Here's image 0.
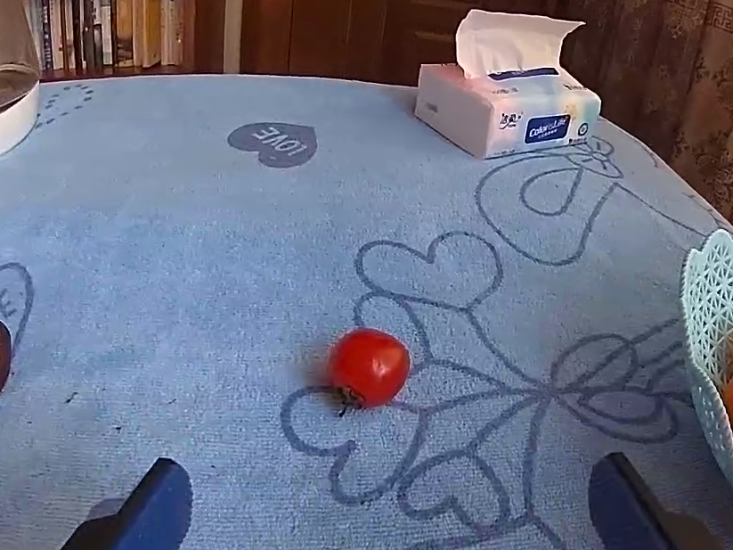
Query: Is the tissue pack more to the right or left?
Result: right
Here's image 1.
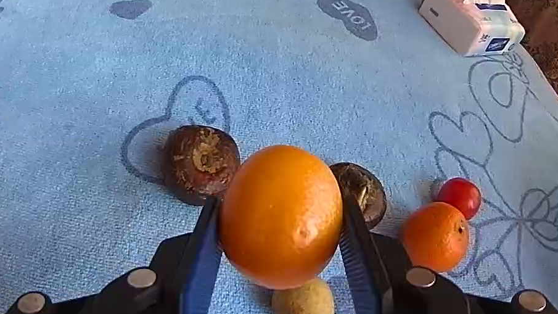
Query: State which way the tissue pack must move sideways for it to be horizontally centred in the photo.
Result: left
